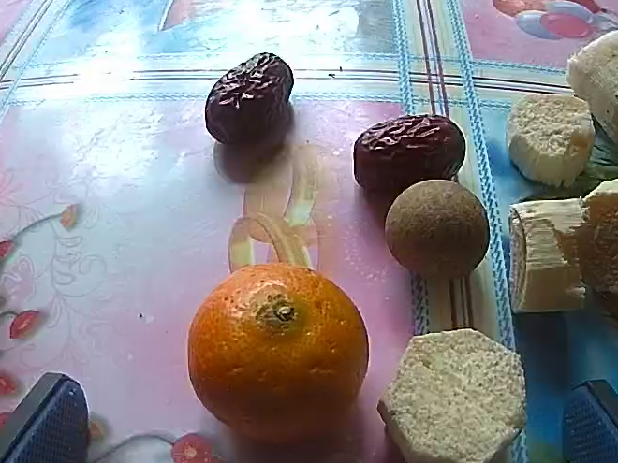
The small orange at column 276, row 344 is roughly 31 millimetres across.
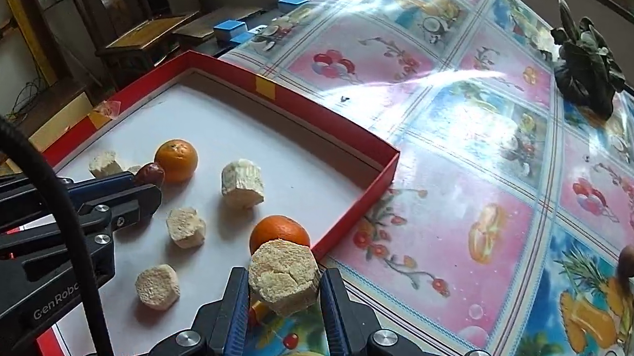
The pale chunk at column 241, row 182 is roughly 27 millimetres across.
